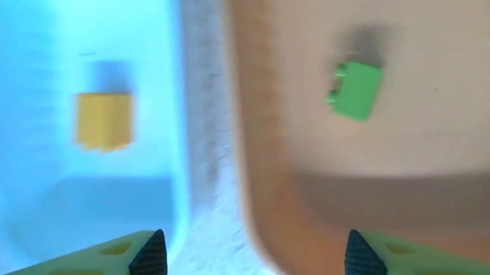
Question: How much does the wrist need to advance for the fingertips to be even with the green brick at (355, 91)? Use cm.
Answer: 12.4 cm

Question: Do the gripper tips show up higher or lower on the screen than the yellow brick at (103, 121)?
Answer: Lower

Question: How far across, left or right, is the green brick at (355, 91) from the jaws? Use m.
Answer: 0.057 m right

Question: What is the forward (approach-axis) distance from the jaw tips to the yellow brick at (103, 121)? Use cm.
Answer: 16.7 cm

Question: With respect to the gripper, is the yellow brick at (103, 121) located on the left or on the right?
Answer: Left

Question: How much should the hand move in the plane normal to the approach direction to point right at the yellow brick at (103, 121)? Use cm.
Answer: 10.7 cm left, then 5.3 cm down

